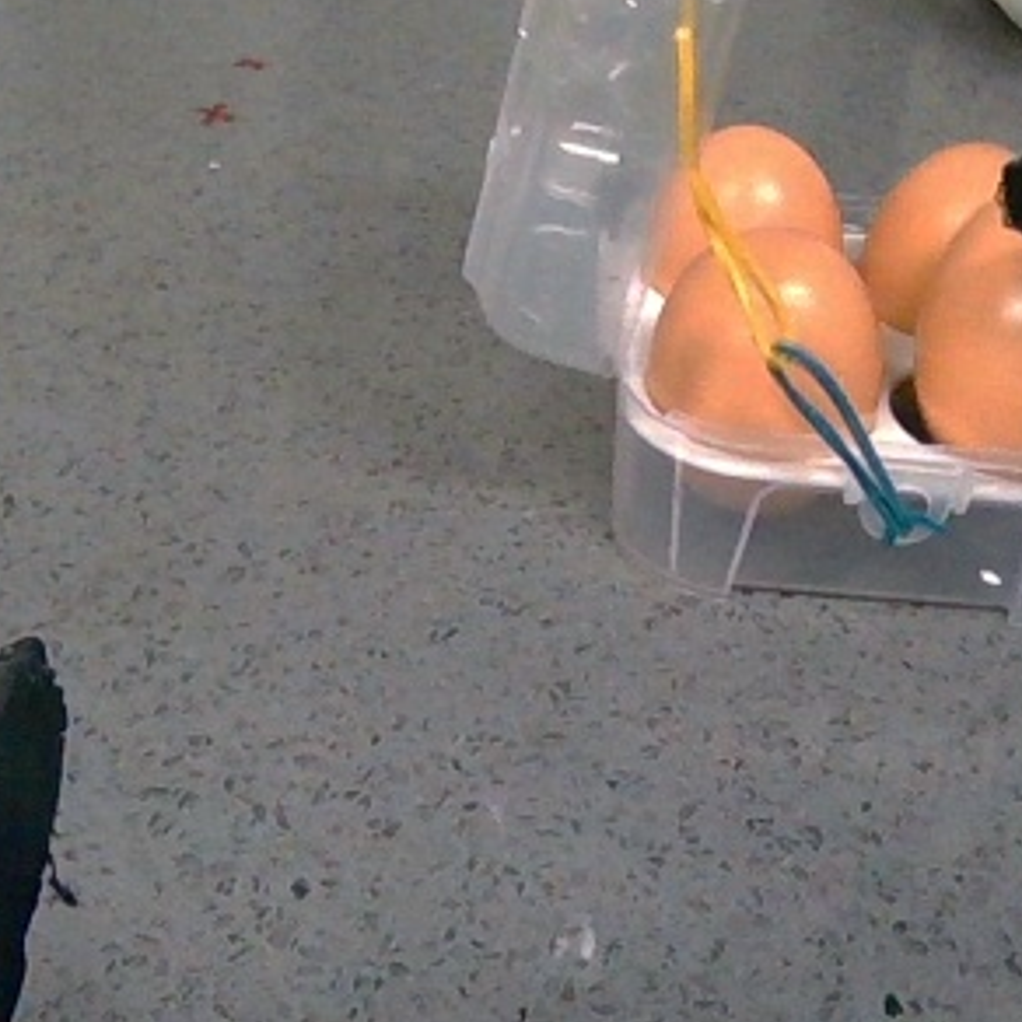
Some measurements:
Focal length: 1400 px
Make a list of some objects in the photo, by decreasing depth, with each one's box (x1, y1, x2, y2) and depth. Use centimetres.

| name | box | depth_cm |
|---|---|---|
| brown egg | [861, 140, 1012, 332] | 28.2 |
| brown egg | [644, 126, 844, 294] | 27.3 |
| brown egg | [644, 228, 886, 455] | 24.1 |

